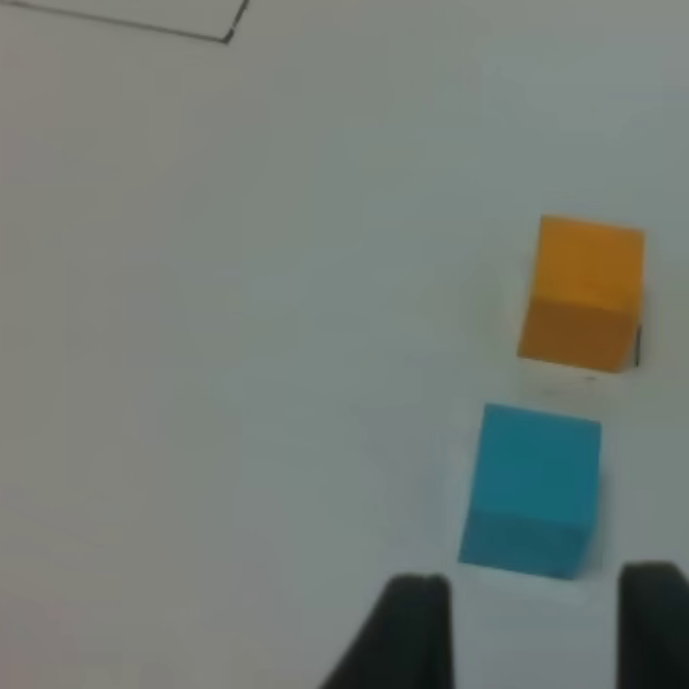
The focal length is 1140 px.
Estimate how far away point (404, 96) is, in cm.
51.3
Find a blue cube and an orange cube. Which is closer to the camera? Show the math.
Blue cube: at (534, 489), depth: about 36.1 cm
Orange cube: at (586, 290), depth: about 41.0 cm
Comparison: 36.1 < 41.0
Answer: blue cube
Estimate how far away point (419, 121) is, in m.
0.505
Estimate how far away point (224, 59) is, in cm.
51.2
